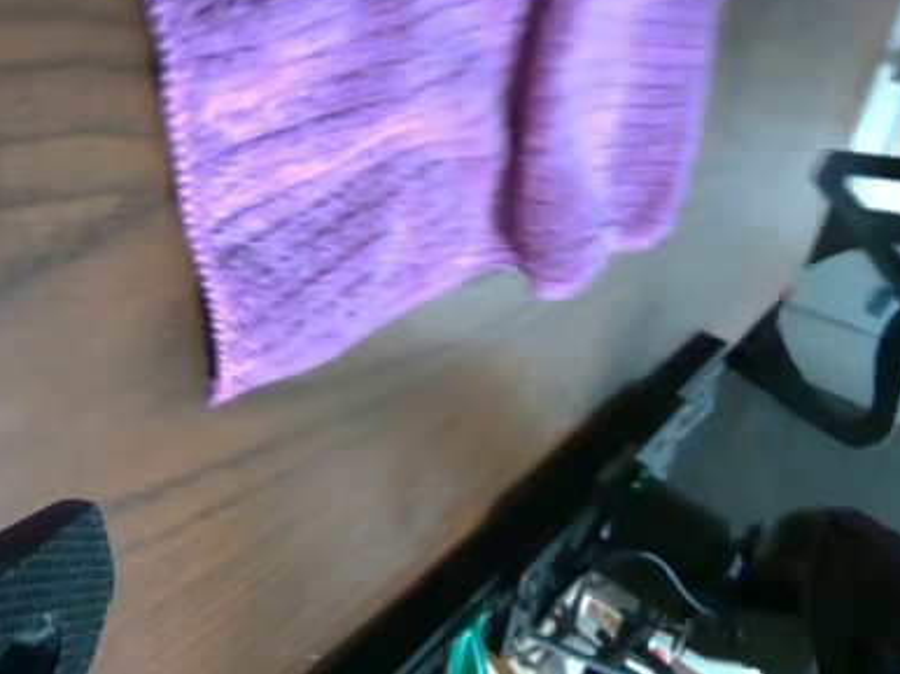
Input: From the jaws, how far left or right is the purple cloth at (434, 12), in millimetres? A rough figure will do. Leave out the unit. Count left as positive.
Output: 3
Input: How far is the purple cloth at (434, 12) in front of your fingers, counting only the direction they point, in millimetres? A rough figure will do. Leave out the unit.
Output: 119
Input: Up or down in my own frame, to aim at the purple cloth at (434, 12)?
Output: up
